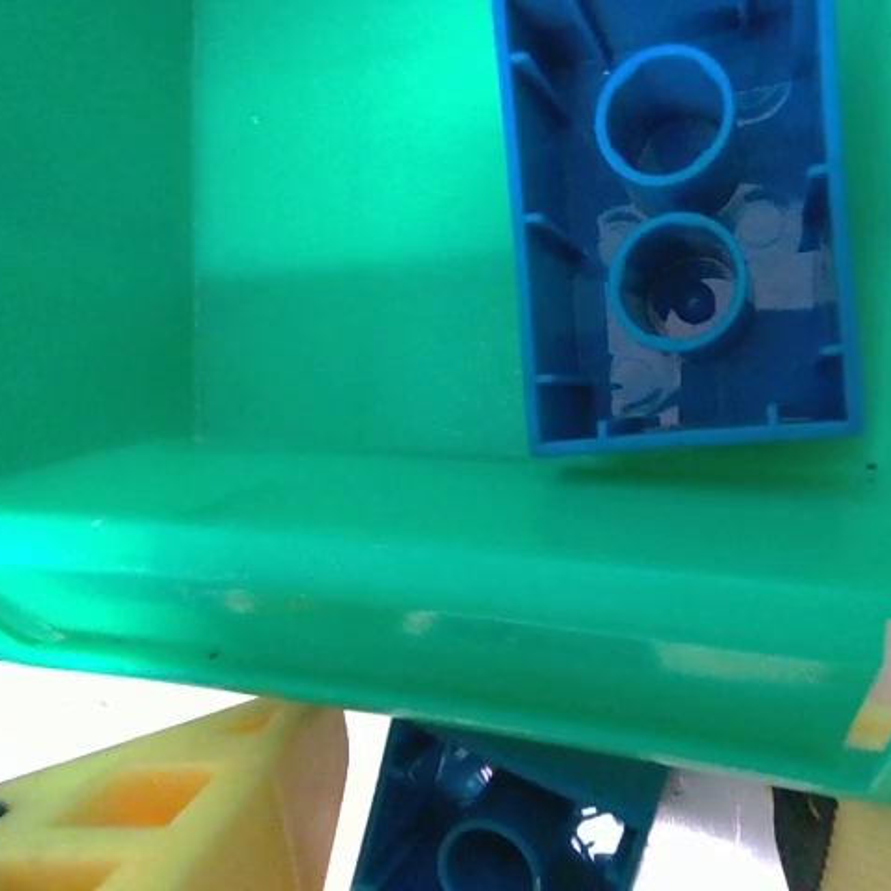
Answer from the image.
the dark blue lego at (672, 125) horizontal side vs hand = right
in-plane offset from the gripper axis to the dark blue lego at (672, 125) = right by 1.4 centimeters, up by 6.9 centimeters
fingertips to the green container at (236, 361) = 7.2 centimeters
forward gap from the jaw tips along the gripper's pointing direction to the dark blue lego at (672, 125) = 2.8 centimeters
